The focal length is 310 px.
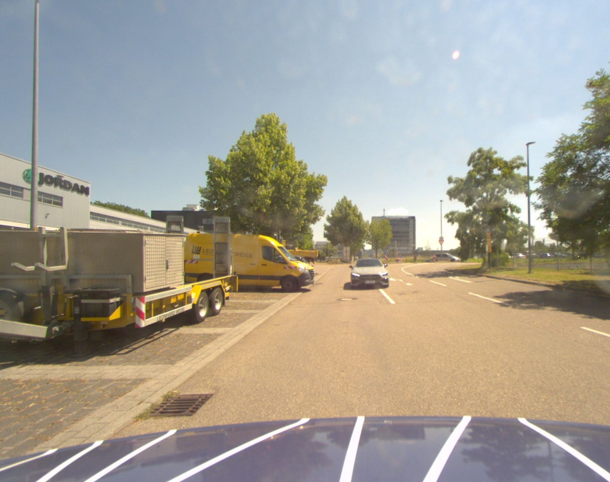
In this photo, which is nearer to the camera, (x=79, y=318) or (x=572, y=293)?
(x=79, y=318)

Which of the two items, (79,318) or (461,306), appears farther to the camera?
(461,306)

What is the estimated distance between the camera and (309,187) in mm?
17835

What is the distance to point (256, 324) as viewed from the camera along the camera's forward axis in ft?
27.3

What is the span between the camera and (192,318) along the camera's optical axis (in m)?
7.58

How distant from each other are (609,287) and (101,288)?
14345 mm

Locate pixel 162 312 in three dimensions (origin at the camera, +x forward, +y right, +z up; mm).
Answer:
(6598, -2668, -1410)

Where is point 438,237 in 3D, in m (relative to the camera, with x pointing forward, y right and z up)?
(38.96, 17.78, 0.59)

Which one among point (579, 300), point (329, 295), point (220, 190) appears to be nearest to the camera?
point (579, 300)

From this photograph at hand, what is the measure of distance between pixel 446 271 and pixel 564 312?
16252 millimetres

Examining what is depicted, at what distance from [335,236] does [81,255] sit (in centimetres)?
4457

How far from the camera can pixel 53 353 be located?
6262mm

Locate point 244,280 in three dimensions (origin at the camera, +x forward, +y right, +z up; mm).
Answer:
(14579, -2547, -1772)

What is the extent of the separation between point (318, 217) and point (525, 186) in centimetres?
1539

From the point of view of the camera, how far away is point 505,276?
1536 cm

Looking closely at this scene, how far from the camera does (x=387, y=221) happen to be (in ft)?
209

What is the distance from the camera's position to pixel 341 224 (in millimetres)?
52049

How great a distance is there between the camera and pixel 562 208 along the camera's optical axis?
992 cm

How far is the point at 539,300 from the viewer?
873cm

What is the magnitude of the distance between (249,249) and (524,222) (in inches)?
697

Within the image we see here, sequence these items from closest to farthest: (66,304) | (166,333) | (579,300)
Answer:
1. (66,304)
2. (166,333)
3. (579,300)

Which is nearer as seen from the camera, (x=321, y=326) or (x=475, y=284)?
(x=321, y=326)

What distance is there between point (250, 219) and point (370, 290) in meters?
6.52
